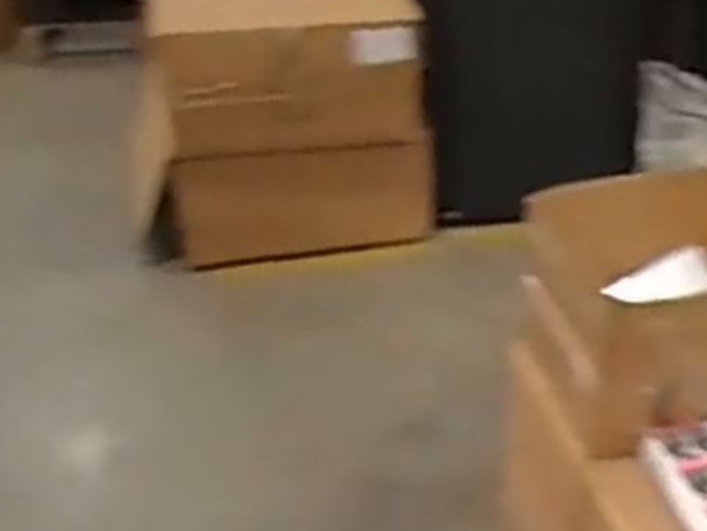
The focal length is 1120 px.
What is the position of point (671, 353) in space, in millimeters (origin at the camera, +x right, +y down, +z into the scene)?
(392, 109, 1352)

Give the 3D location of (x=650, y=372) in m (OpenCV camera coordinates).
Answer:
(0.365, 0.132, 1.353)

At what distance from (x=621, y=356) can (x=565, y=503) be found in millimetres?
218

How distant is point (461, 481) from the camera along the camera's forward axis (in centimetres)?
230.3

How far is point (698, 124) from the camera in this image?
9.225ft

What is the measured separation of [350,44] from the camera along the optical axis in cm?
241.8

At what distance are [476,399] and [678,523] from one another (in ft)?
3.64

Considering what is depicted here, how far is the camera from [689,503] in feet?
4.13

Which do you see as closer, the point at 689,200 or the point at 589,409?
the point at 589,409

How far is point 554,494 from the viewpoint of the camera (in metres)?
1.45

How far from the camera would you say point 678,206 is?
5.162 feet

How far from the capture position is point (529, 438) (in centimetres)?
152.6

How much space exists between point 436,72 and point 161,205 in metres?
0.76

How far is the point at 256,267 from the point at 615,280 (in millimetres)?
1556

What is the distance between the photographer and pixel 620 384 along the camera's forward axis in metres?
1.35

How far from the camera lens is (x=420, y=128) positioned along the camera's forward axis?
8.471 ft

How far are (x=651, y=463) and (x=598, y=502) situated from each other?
0.266 feet

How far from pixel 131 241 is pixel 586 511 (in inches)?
69.13

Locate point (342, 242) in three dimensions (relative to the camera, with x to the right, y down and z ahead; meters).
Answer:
(-0.026, -0.058, 2.858)

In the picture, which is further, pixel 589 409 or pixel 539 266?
pixel 539 266
